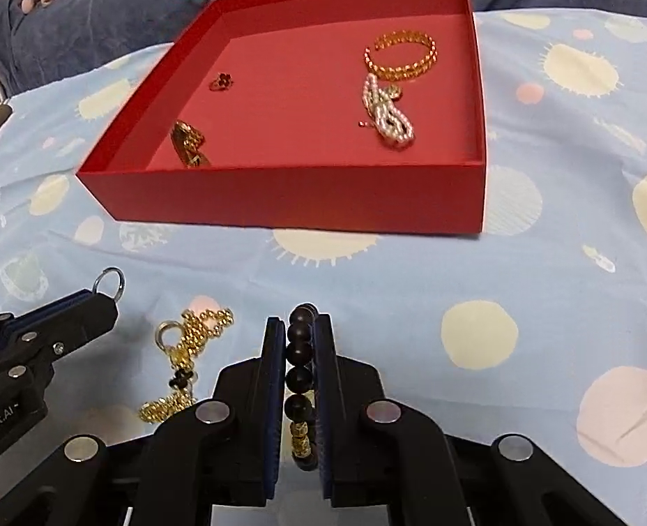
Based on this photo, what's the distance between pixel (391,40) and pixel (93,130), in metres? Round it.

Straight line: 0.29m.

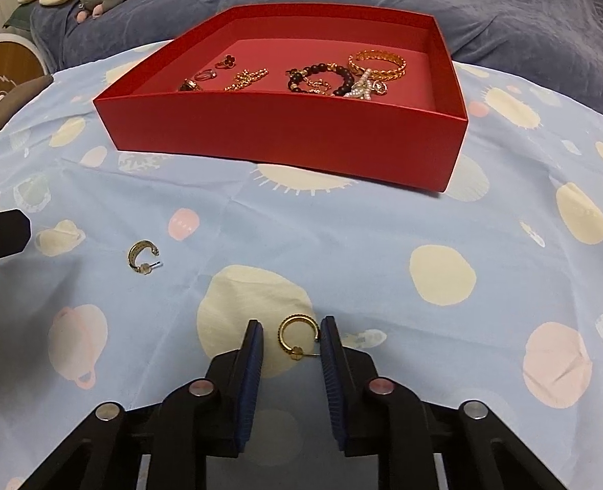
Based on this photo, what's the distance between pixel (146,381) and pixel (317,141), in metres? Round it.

Straight line: 0.14m.

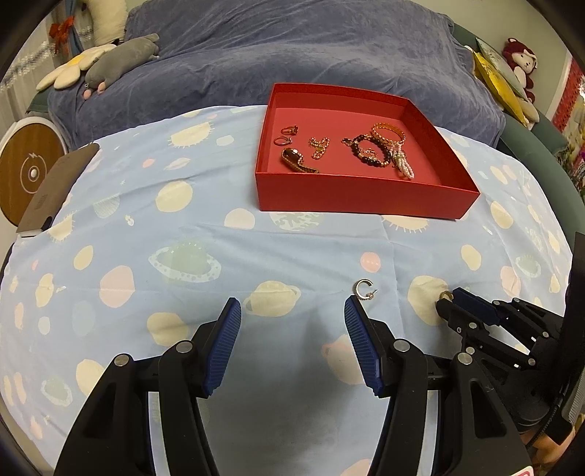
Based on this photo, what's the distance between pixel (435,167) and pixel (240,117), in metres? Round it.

Straight line: 0.31m.

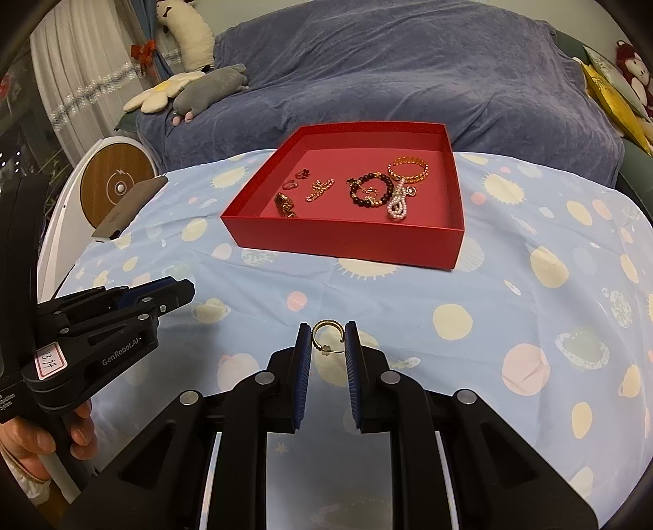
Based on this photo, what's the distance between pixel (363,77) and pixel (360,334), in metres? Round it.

Straight line: 0.97m.

